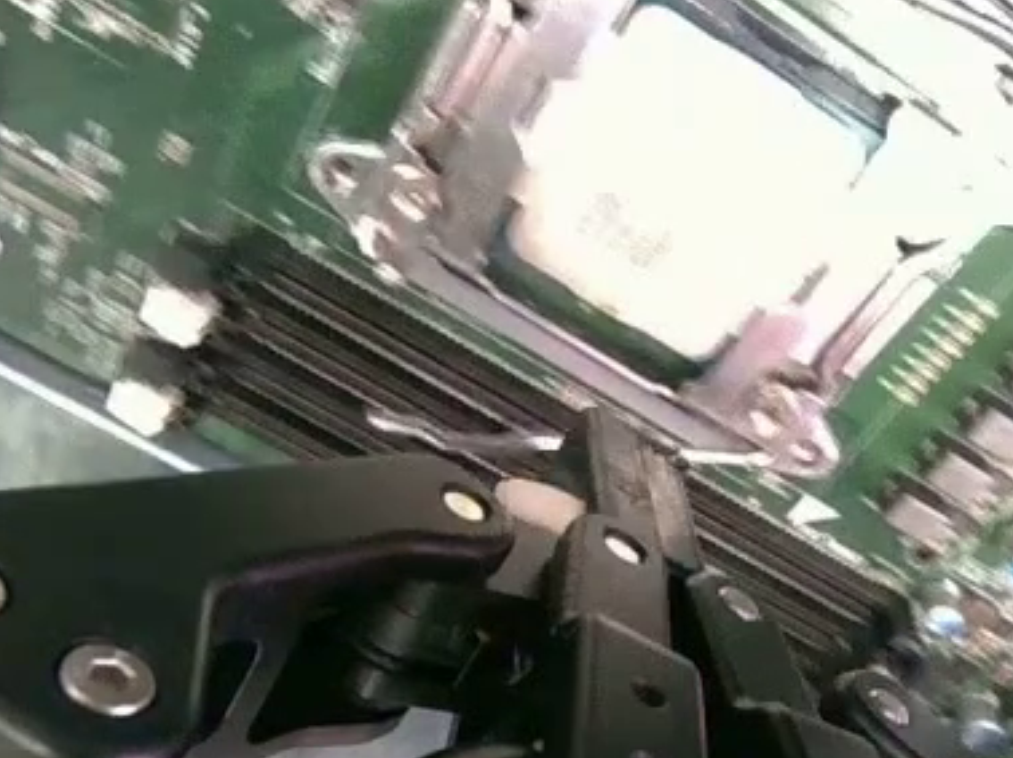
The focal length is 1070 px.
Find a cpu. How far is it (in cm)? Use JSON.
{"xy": [684, 170], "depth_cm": 15.8}
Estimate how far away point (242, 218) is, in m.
0.180
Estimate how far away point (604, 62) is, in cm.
15.2
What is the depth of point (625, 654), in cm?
9.9
